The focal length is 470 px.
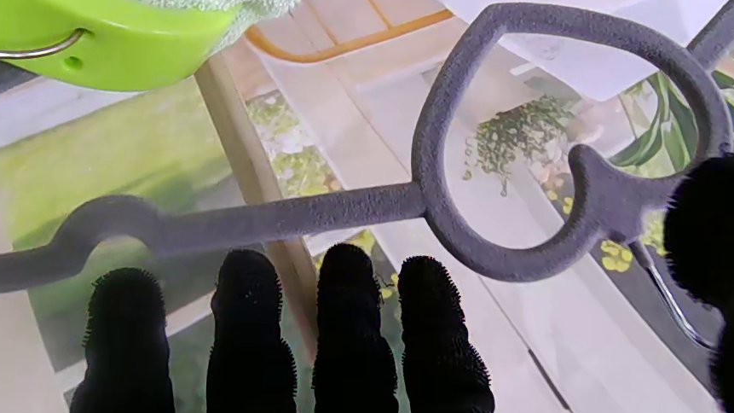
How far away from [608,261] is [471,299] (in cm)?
10.7

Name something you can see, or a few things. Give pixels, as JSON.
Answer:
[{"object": "hanger", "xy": [447, 125]}]

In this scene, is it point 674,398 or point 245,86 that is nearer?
point 674,398

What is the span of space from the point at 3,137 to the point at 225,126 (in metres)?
0.157

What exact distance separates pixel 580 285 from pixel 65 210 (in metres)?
0.358

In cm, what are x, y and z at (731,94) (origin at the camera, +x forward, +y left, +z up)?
(40.9, -32.8, 10.1)

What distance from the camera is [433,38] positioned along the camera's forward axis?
408 mm

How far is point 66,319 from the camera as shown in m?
0.296

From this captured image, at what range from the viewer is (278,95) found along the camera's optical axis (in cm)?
36.8

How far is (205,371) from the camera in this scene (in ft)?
0.925

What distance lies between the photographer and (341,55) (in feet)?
1.285

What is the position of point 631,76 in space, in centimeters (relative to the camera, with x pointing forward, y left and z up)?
(40.2, -23.1, 11.3)

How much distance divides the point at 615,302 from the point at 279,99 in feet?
0.938

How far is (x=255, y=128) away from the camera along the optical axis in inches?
13.95

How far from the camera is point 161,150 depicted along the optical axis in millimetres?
345

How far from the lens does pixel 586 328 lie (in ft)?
0.986

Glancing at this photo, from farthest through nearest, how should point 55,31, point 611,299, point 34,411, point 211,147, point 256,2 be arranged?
point 211,147
point 611,299
point 34,411
point 256,2
point 55,31
